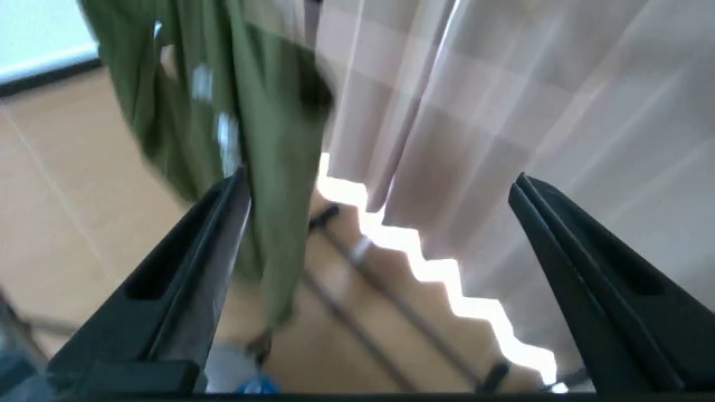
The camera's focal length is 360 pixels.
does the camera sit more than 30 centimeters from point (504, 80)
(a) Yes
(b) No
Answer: (a) Yes
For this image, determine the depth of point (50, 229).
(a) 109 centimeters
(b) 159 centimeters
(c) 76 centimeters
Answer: (a) 109 centimeters
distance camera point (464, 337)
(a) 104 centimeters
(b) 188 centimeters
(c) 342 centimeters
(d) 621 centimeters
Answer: (a) 104 centimeters
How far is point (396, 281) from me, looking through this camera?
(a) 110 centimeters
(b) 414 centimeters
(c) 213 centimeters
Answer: (a) 110 centimeters
